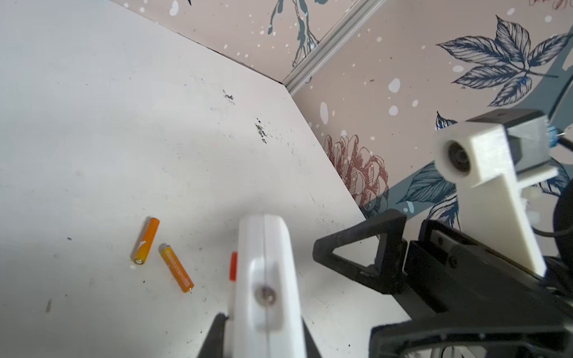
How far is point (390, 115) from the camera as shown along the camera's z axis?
0.77 meters

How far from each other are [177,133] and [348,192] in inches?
19.94

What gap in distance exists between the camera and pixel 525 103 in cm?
62.6

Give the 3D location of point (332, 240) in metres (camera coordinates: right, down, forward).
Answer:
(0.034, 0.045, 0.227)

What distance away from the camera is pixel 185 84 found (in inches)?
17.60

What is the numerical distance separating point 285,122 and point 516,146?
55.9 centimetres

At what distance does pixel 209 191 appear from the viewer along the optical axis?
0.35 metres

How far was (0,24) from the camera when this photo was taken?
0.813ft

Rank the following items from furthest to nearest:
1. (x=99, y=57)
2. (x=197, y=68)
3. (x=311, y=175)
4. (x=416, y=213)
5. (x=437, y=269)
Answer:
(x=416, y=213)
(x=311, y=175)
(x=197, y=68)
(x=99, y=57)
(x=437, y=269)

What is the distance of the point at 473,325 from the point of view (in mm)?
138

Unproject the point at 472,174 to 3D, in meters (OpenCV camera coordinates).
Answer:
(0.103, -0.003, 0.171)

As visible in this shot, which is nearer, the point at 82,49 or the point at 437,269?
the point at 437,269

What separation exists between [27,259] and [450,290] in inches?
11.43

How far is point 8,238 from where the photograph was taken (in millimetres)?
174

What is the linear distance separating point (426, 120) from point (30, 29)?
30.18 inches

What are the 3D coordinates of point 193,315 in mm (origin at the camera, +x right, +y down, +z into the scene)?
(-86, 115, 251)

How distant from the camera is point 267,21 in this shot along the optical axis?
2.237 ft

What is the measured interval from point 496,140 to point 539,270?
0.240 ft

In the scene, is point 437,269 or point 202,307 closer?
point 437,269

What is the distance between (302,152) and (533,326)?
55.1cm

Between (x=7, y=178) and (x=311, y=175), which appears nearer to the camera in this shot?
(x=7, y=178)

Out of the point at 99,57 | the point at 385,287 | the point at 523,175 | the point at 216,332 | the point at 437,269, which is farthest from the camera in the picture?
the point at 99,57

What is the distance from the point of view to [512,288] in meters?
0.16
